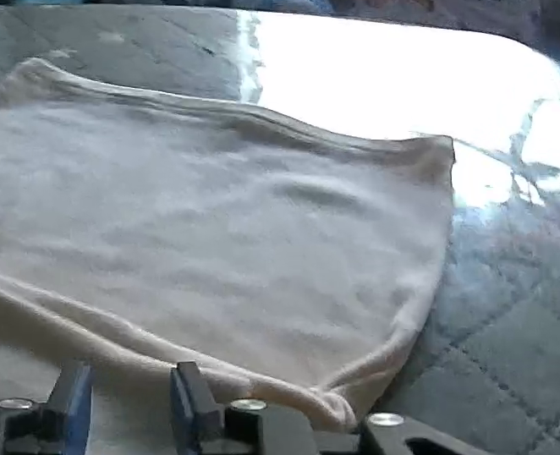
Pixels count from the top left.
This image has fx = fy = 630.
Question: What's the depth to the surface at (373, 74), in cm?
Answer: Around 45.7 cm.

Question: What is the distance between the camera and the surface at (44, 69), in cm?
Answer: The surface at (44, 69) sits about 39.5 cm away.

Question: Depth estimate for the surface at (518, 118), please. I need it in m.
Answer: Roughly 0.420 m from the viewpoint.

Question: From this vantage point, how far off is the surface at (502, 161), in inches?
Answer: Its depth is about 14.4 in.

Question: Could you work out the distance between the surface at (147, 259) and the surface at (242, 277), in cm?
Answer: approx 4.1 cm

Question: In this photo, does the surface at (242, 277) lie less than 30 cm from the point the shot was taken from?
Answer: Yes

